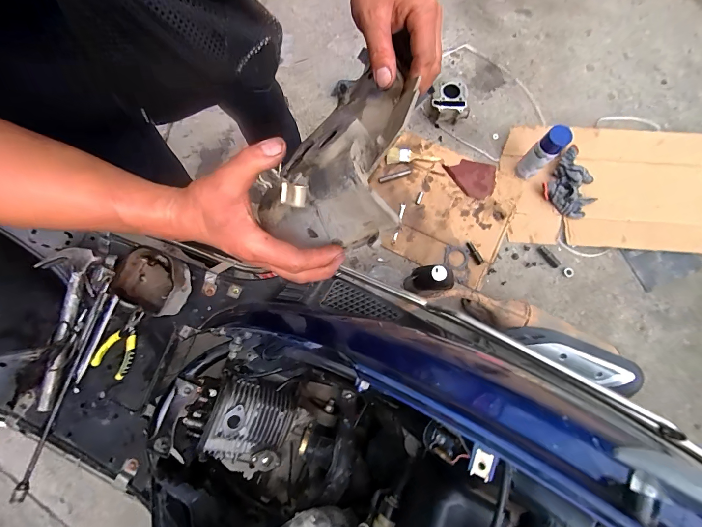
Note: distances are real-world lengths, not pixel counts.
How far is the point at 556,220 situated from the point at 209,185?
1.124m

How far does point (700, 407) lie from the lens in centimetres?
94.5

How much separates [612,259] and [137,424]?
1.329m

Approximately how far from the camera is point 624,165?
1.070 meters

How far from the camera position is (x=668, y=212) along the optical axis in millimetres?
1006

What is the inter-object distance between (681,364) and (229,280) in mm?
1269

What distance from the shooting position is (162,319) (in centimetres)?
68.0

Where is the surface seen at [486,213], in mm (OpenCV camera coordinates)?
(445, -166, 1098)

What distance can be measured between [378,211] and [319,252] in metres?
0.063

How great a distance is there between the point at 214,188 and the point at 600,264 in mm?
1191

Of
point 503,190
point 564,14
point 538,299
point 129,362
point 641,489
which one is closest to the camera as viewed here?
point 641,489

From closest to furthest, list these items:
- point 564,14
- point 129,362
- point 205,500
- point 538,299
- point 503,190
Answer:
point 205,500, point 129,362, point 538,299, point 503,190, point 564,14

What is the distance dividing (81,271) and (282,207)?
24.77 inches

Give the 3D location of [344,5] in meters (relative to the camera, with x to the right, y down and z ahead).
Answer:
(-0.025, -1.003, 1.299)

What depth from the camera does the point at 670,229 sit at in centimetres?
101.9

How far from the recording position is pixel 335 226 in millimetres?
303

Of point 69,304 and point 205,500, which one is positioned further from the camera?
point 69,304

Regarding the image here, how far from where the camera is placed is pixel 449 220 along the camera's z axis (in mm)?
1102

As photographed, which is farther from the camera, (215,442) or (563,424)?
(215,442)

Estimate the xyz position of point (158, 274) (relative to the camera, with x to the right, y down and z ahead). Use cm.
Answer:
(-39.5, 2.3, 68.5)

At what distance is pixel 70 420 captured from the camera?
66.9 cm

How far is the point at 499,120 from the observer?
3.987ft

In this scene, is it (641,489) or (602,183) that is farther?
(602,183)
